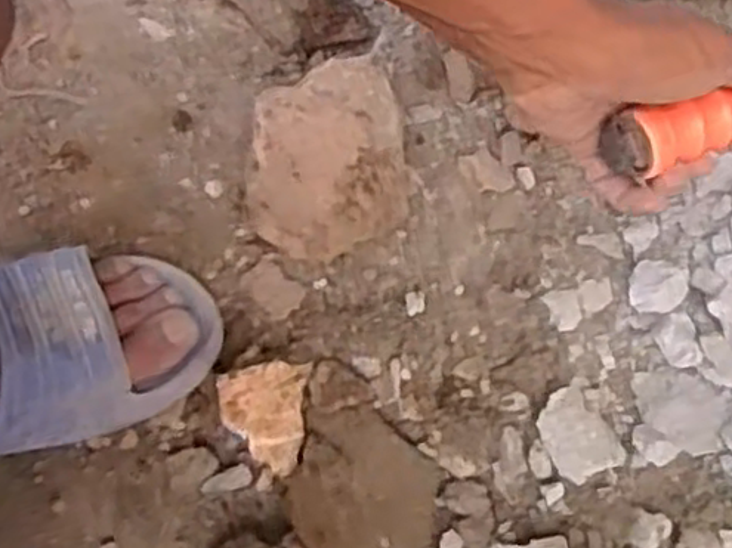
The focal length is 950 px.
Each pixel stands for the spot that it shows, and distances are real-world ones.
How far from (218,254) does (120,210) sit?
2.87 inches

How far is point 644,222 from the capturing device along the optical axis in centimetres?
61.8

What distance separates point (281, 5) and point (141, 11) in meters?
0.106

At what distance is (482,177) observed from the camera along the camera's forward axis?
0.603m

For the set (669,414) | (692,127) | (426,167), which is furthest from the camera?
(426,167)

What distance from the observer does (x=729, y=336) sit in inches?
22.02

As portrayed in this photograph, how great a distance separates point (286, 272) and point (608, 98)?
0.272 metres

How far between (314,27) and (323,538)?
0.324 meters

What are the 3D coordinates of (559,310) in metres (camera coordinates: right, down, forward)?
(0.119, 0.023, 0.581)

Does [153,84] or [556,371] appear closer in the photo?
[556,371]

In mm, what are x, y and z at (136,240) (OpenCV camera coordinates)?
(-150, -22, 638)

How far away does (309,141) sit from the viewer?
22.87 inches

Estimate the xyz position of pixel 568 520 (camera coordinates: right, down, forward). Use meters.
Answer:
(0.119, 0.145, 0.551)

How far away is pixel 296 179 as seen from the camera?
57.8 cm

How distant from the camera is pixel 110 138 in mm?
648

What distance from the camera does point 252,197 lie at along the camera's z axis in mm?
583

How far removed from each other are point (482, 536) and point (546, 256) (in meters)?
0.176

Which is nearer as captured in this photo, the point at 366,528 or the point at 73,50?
the point at 366,528

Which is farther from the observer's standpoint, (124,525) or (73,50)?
(73,50)

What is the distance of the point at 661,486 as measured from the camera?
0.549 m

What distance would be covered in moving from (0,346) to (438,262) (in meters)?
0.261

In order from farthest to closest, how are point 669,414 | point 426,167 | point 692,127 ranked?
point 426,167 → point 669,414 → point 692,127

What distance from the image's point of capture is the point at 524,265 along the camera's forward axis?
59.2cm
